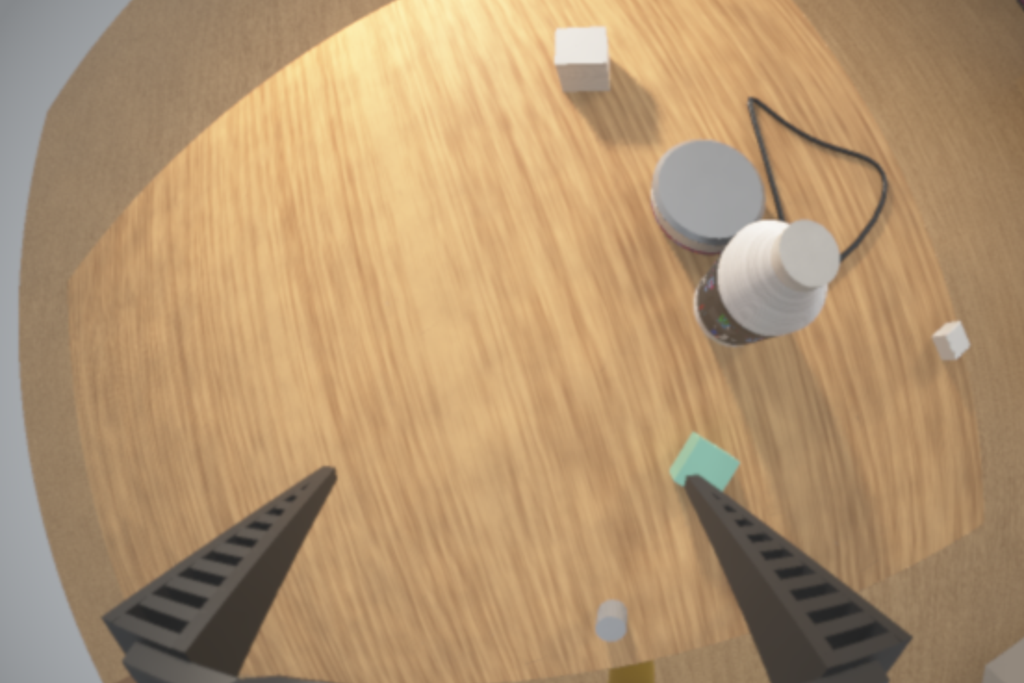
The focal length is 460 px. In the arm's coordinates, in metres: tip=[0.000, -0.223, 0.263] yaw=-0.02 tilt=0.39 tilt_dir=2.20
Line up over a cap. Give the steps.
Cap: pixel (611, 620)
Going straight down, the gripper lands at: (584, 414)
Gap right in the picture ≈ 0.032 m
Gap up in the picture ≈ -0.155 m
Picture right, in the arm's axes = (cos(yaw), sin(yaw)) = (cos(-0.02), sin(-0.02)) = (1.000, -0.020)
Picture up, in the arm's axes = (-sin(yaw), cos(yaw)) = (0.020, 1.000)
Move = gap right × picture right + gap up × picture up = 0.032 × (1.000, -0.020) + (-0.155) × (0.020, 1.000) = (0.029, -0.156) m
Target = tip + move = (0.000, -0.223) + (0.029, -0.156) = (0.029, -0.379) m
Length of the move = √(0.029² + (-0.156)²) = 0.159 m
Lined up before moving (within 0.02 m)? 0.159 ≥ 0.02, so no
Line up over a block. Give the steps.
Block: pixel (704, 463)
Going straight down, the gripper lands at: (584, 414)
Gap right in the picture ≈ 0.087 m
Gap up in the picture ≈ -0.028 m
Picture right, in the arm's axes = (cos(yaw), sin(yaw)) = (cos(-0.02), sin(-0.02)) = (1.000, -0.020)
Picture up, in the arm's axes = (-sin(yaw), cos(yaw)) = (0.020, 1.000)
Move = gap right × picture right + gap up × picture up = 0.087 × (1.000, -0.020) + (-0.028) × (0.020, 1.000) = (0.086, -0.030) m
Target = tip + move = (0.000, -0.223) + (0.086, -0.030) = (0.086, -0.253) m
Length of the move = √(0.086² + (-0.030)²) = 0.091 m
Lined up before moving (within 0.02 m)? 0.091 ≥ 0.02, so no
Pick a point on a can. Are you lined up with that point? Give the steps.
Can: pixel (705, 195)
Going straight down, the gripper lands at: (584, 414)
Gap right in the picture ≈ 0.090 m
Gap up in the picture ≈ 0.157 m
Picture right, in the arm's axes = (cos(yaw), sin(yaw)) = (cos(-0.02), sin(-0.02)) = (1.000, -0.020)
Picture up, in the arm's axes = (-sin(yaw), cos(yaw)) = (0.020, 1.000)
Move = gap right × picture right + gap up × picture up = 0.090 × (1.000, -0.020) + 0.157 × (0.020, 1.000) = (0.093, 0.155) m
Target = tip + move = (0.000, -0.223) + (0.093, 0.155) = (0.093, -0.068) m
Length of the move = √(0.093² + 0.155²) = 0.181 m
Lined up (within 0.02 m)? 0.181 ≥ 0.02, so no
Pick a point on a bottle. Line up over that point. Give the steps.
Bottle: pixel (767, 283)
Going straight down, the gripper lands at: (584, 414)
Gap right in the picture ≈ 0.099 m
Gap up in the picture ≈ 0.074 m
Picture right, in the arm's axes = (cos(yaw), sin(yaw)) = (cos(-0.02), sin(-0.02)) = (1.000, -0.020)
Picture up, in the arm's axes = (-sin(yaw), cos(yaw)) = (0.020, 1.000)
Move = gap right × picture right + gap up × picture up = 0.099 × (1.000, -0.020) + 0.074 × (0.020, 1.000) = (0.100, 0.072) m
Target = tip + move = (0.000, -0.223) + (0.100, 0.072) = (0.100, -0.151) m
Length of the move = √(0.100² + 0.072²) = 0.123 m
Lined up before moving (within 0.02 m)? 0.123 ≥ 0.02, so no
